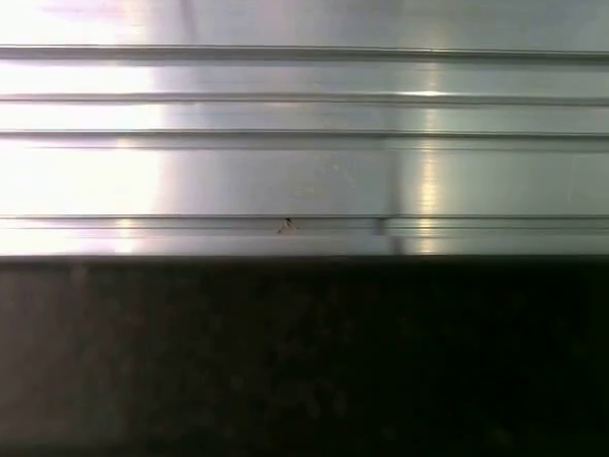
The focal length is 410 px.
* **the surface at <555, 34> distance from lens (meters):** 0.199
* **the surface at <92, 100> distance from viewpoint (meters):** 0.189
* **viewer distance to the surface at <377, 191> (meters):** 0.195
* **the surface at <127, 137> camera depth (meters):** 0.191
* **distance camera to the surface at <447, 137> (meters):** 0.199
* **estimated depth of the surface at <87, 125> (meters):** 0.189
